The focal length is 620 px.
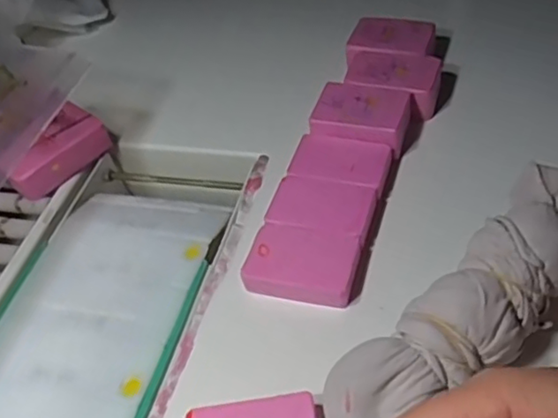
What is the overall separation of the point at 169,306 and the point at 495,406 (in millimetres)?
230

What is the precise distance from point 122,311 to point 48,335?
0.149 feet

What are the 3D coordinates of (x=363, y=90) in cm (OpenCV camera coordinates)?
(6.5, -9.1, 47.0)

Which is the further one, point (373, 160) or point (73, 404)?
point (373, 160)

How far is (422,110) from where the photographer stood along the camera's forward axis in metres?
0.475

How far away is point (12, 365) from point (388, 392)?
0.226 meters

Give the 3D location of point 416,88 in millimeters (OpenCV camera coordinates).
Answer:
(104, -91, 462)

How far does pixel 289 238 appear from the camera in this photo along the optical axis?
40.1 cm

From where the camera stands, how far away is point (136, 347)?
375 mm

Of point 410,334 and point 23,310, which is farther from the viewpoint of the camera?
point 23,310

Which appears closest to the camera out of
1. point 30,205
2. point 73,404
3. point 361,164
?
point 73,404

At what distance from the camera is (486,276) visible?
318 mm

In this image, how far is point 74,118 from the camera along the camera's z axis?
0.504 meters

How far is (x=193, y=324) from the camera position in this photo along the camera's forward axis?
1.284 feet

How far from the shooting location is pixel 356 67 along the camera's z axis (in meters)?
0.489

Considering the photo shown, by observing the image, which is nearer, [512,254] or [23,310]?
[512,254]

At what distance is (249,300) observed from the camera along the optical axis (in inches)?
15.63

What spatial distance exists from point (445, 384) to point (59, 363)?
22.4cm

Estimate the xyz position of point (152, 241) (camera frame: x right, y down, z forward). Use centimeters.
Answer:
(-8.6, 2.2, 43.2)

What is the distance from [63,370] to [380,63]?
319mm

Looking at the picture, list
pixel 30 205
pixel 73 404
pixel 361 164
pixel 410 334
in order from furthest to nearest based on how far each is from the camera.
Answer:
pixel 30 205 → pixel 361 164 → pixel 73 404 → pixel 410 334

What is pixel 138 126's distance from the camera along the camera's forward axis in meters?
0.532

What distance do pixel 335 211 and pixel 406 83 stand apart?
0.417 ft
